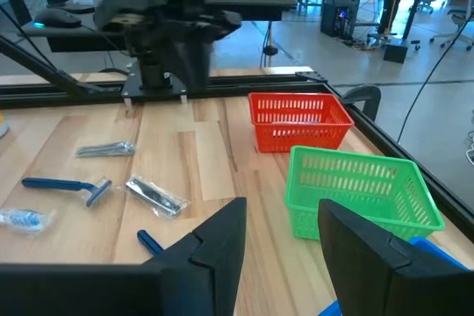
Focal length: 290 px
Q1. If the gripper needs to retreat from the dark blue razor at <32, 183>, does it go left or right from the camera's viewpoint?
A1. Right.

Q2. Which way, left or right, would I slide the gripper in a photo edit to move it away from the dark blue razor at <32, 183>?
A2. Right.

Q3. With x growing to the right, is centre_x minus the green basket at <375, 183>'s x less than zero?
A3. Yes.

